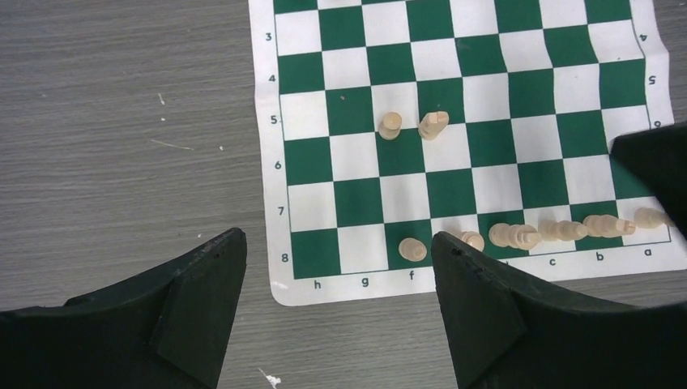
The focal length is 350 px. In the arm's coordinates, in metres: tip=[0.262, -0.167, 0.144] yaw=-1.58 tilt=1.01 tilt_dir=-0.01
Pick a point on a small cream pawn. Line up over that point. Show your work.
Small cream pawn: pixel (411, 247)
Going straight down, the gripper lands at: (338, 241)
Offset right in the image ≈ 0.054 m
Offset up in the image ≈ -0.006 m
Image right, in the arm's axes = (cos(yaw), sin(yaw)) = (cos(-1.58), sin(-1.58)) = (-0.009, -1.000)
Image up, in the arm's axes = (-sin(yaw), cos(yaw)) = (1.000, -0.009)
Move = offset right · image right + offset up · image up = 0.054 · (-0.009, -1.000) + (-0.006) · (1.000, -0.009) = (-0.006, -0.054) m
New position = tip + move = (0.262, -0.167) + (-0.006, -0.054) = (0.256, -0.221) m
Distance to move = √((-0.006)² + (-0.054)²) = 0.054 m
Lined up already (within 0.02 m)? 0.054 ≥ 0.02, so no
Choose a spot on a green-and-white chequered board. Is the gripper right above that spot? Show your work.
Green-and-white chequered board: pixel (542, 70)
Going straight down, the gripper lands at: (338, 241)
Offset right in the image ≈ 0.166 m
Offset up in the image ≈ 0.138 m
Image right, in the arm's axes = (cos(yaw), sin(yaw)) = (cos(-1.58), sin(-1.58)) = (-0.009, -1.000)
Image up, in the arm's axes = (-sin(yaw), cos(yaw)) = (1.000, -0.009)
Move = offset right · image right + offset up · image up = 0.166 · (-0.009, -1.000) + 0.138 · (1.000, -0.009) = (0.137, -0.167) m
New position = tip + move = (0.262, -0.167) + (0.137, -0.167) = (0.399, -0.334) m
Distance to move = √(0.137² + (-0.167)²) = 0.216 m
Lined up (within 0.02 m)? 0.216 ≥ 0.02, so no
